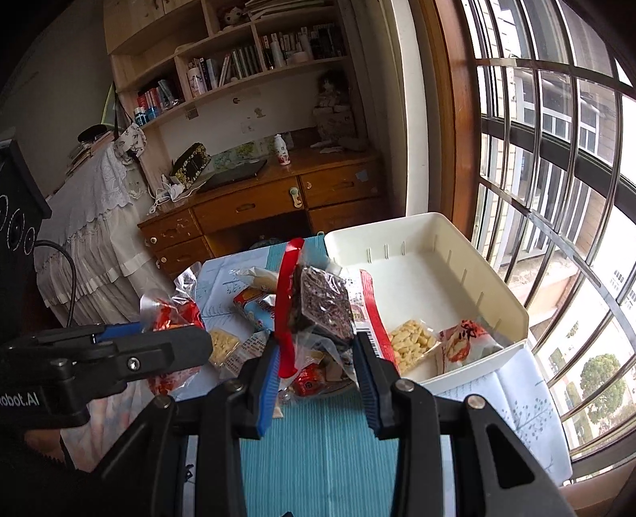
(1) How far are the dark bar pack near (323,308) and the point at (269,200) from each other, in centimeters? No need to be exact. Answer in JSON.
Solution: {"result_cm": 96}
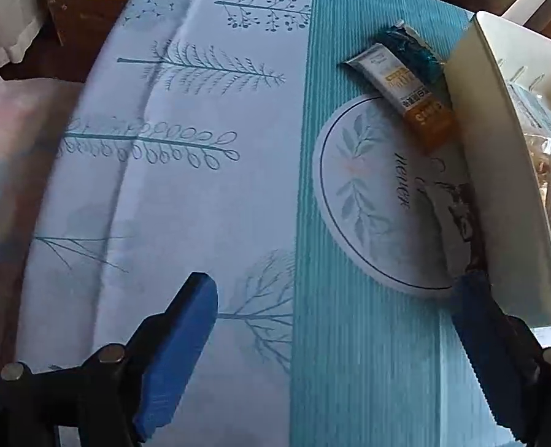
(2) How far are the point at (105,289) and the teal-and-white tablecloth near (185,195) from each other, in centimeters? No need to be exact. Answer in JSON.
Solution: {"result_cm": 10}
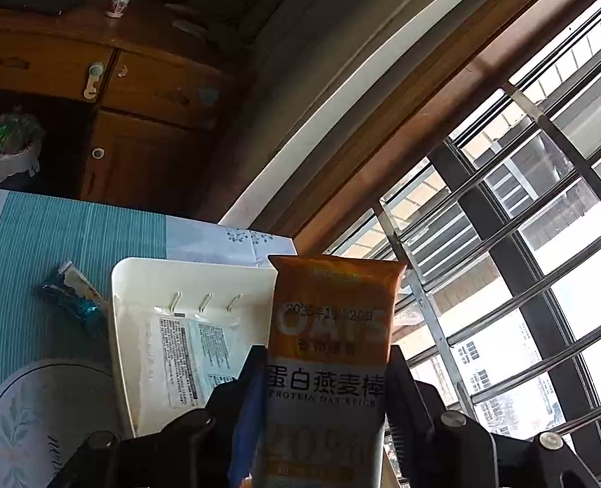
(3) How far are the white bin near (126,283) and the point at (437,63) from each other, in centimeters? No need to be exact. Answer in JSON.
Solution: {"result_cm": 60}
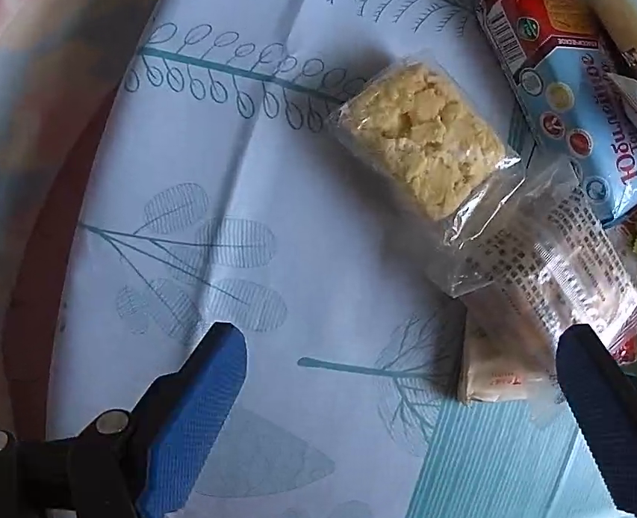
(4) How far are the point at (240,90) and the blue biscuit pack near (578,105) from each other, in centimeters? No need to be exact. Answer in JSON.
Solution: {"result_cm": 18}
